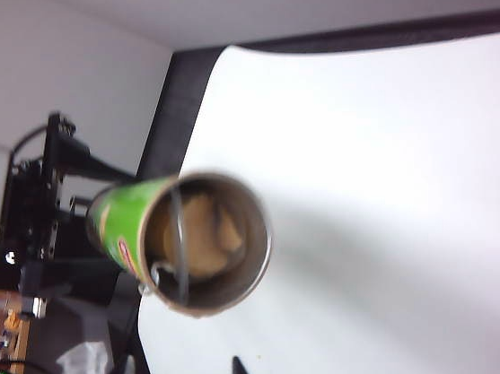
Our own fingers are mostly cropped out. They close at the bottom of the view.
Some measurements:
claw tip to the pale-yellow curved chips @ column 206, row 236 distance	11.5 centimeters
